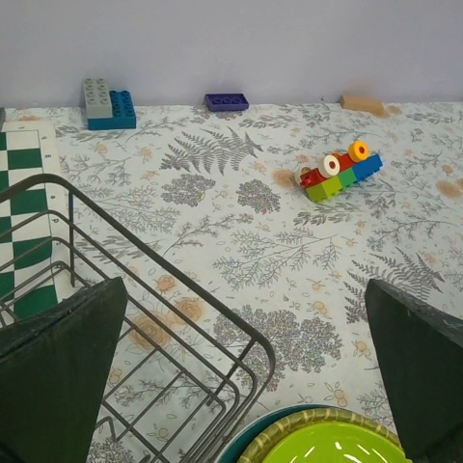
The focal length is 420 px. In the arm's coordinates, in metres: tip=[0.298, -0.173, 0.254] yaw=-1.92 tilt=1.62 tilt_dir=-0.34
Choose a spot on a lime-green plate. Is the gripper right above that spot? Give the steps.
Lime-green plate: pixel (332, 441)
Going straight down, the gripper lands: below the image
Error right in the image ≈ 0.108 m
Error up in the image ≈ 0.011 m
Image right, in the arm's axes = (cos(yaw), sin(yaw)) = (cos(-1.92), sin(-1.92)) = (-0.342, -0.940)
Image up, in the arm's axes = (-sin(yaw), cos(yaw)) = (0.940, -0.342)
Move = error right × image right + error up × image up = 0.108 × (-0.342, -0.940) + 0.011 × (0.940, -0.342) = (-0.027, -0.105) m
Target = tip + move = (0.298, -0.173) + (-0.027, -0.105) = (0.271, -0.278) m
Distance to move = √((-0.027)² + (-0.105)²) = 0.108 m
Lined up (within 0.02 m)? 0.108 ≥ 0.02, so no
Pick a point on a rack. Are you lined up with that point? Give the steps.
Rack: pixel (181, 366)
Going straight down, the gripper lands: below the image
Error right in the image ≈ -0.009 m
Error up in the image ≈ 0.081 m
Image right, in the arm's axes = (cos(yaw), sin(yaw)) = (cos(-1.92), sin(-1.92)) = (-0.342, -0.940)
Image up, in the arm's axes = (-sin(yaw), cos(yaw)) = (0.940, -0.342)
Move = error right × image right + error up × image up = -0.009 × (-0.342, -0.940) + 0.081 × (0.940, -0.342) = (0.079, -0.019) m
Target = tip + move = (0.298, -0.173) + (0.079, -0.019) = (0.377, -0.192) m
Distance to move = √(0.079² + (-0.019)²) = 0.081 m
Lined up (within 0.02 m)? 0.081 ≥ 0.02, so no
